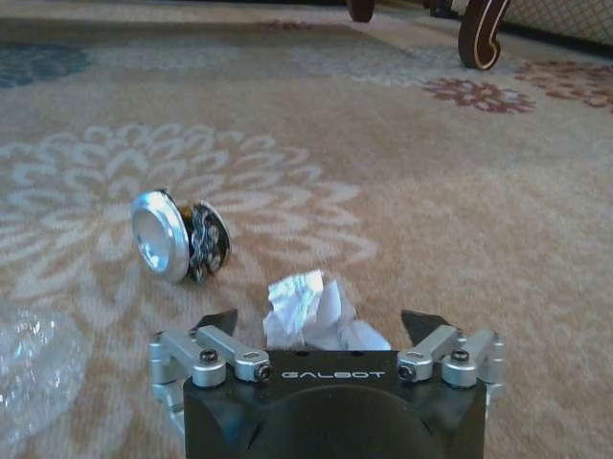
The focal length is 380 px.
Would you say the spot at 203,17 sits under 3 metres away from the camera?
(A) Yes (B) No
A
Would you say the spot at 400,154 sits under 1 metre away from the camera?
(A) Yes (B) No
A
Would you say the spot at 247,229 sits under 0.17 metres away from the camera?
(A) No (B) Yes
A
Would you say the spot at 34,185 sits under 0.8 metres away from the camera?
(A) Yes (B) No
A
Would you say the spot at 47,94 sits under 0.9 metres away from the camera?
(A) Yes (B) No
A
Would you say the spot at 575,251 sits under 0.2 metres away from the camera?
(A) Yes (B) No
B
